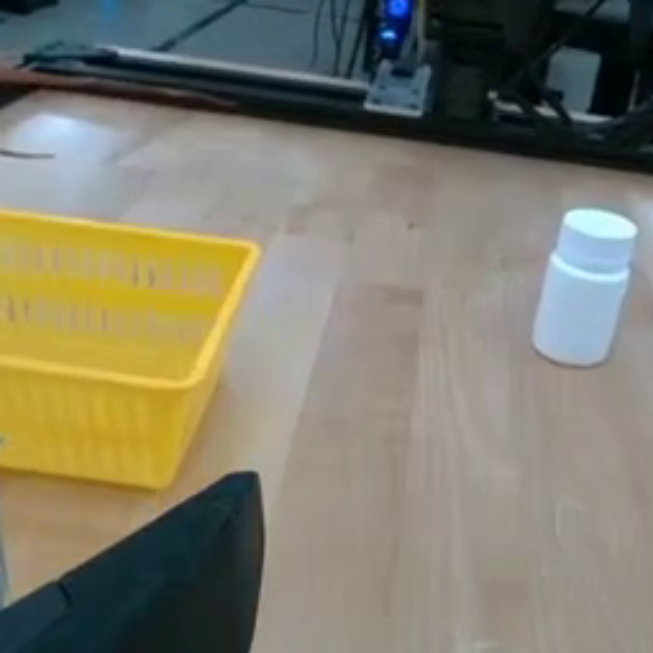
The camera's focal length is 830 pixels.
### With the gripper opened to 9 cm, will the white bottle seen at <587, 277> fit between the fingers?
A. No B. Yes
B.

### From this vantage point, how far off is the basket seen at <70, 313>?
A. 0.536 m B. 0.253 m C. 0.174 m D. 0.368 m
D.

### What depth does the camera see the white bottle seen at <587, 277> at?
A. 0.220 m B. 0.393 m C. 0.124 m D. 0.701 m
B.

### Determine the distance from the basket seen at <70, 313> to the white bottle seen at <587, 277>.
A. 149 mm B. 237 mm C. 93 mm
B.

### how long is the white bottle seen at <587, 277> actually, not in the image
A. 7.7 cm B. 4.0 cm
A.

